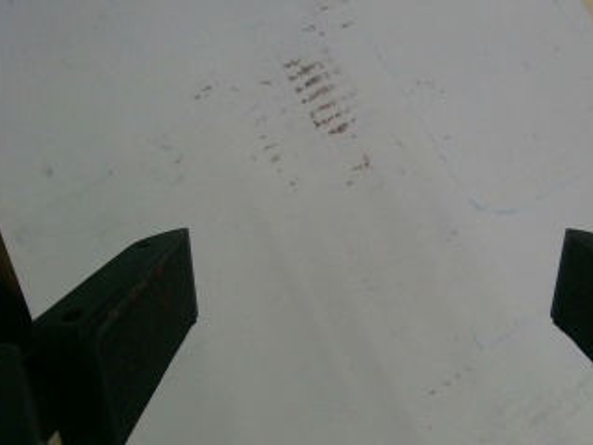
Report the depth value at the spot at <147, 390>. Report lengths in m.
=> 0.075 meters from the camera.
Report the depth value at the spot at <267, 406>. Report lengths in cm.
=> Approximately 25.9 centimeters.
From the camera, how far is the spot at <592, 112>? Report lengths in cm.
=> Approximately 31.5 centimeters.
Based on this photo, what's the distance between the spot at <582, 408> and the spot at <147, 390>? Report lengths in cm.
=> The distance is about 30.5 centimeters.
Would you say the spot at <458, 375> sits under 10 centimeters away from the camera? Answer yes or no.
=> no
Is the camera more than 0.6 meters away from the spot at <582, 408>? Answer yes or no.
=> no
